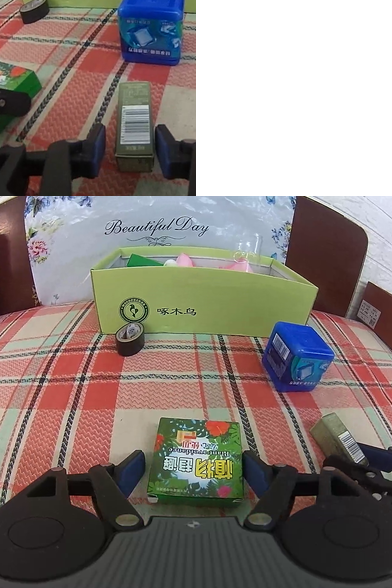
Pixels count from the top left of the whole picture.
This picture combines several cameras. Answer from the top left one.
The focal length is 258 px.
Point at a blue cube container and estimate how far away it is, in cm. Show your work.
Pixel: (152, 25)
Edges: (117, 22), (182, 26)
Size in pixels = √((182 - 117)² + (26 - 22)²) = 65 px
Actual size ≈ 5.4 cm
Depth = focal length · actual size / size in pixels = 258 · 5.4 / 65 = 21.4 cm
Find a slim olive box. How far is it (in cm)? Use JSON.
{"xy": [135, 126], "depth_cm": 13.2}
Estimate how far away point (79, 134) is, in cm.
18.0
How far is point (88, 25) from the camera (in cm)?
30.2
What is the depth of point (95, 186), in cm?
14.6
